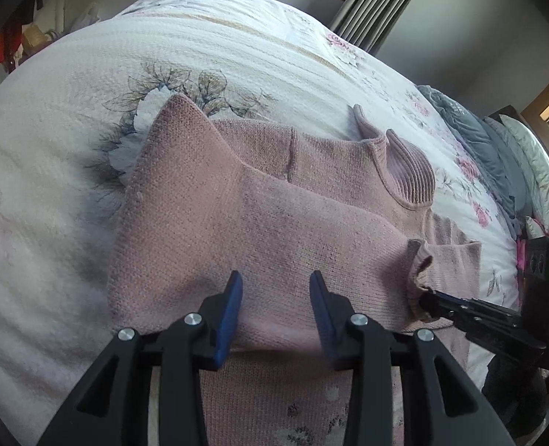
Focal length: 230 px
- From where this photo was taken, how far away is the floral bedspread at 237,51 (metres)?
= 0.253
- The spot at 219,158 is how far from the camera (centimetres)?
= 14.8
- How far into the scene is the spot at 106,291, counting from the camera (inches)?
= 4.2
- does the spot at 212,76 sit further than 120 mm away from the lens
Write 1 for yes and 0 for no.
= 1
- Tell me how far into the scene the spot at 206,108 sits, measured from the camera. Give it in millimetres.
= 186
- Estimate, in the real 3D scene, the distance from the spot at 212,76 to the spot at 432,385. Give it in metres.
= 0.289
